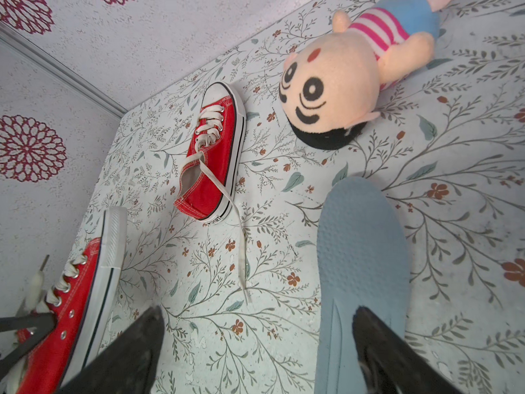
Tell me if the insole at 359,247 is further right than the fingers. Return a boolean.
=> true
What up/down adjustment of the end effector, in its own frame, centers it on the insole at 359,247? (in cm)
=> down by 5.3 centimeters
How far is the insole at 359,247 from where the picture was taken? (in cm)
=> 21.8 centimeters
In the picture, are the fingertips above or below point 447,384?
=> above
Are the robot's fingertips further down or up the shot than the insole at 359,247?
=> down
